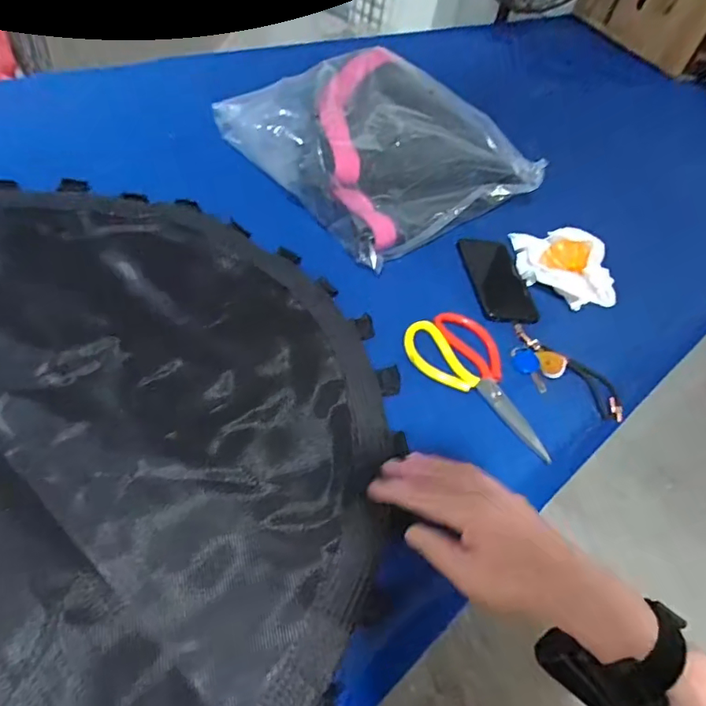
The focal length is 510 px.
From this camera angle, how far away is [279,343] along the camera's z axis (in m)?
0.575

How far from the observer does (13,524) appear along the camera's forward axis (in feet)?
1.351

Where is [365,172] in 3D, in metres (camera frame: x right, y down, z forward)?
(0.017, -0.251, 0.712)

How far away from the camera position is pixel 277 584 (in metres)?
0.403

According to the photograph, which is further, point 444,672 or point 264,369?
point 444,672

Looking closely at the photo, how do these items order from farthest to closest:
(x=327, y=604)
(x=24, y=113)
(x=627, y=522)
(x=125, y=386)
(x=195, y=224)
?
(x=627, y=522), (x=24, y=113), (x=195, y=224), (x=125, y=386), (x=327, y=604)

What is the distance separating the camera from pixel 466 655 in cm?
103.3

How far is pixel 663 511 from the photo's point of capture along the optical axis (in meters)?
1.345

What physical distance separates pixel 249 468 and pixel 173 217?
0.369 meters

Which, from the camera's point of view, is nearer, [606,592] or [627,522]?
[606,592]

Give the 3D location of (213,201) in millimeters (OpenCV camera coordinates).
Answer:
(-196, -212, 719)

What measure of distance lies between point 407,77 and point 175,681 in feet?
2.882

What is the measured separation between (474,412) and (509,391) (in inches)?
2.28

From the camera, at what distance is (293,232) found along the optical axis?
71.1cm

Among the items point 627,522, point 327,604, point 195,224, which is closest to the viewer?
point 327,604

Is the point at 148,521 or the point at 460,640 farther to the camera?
the point at 460,640

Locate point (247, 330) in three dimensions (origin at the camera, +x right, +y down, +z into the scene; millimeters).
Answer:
(-119, -25, 577)

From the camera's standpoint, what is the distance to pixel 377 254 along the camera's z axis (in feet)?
2.206

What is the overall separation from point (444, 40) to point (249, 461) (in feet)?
5.566

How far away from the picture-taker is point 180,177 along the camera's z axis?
745 millimetres

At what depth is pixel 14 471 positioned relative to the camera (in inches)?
17.29

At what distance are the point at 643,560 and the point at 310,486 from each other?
1.217 meters

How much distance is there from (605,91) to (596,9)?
0.502 m
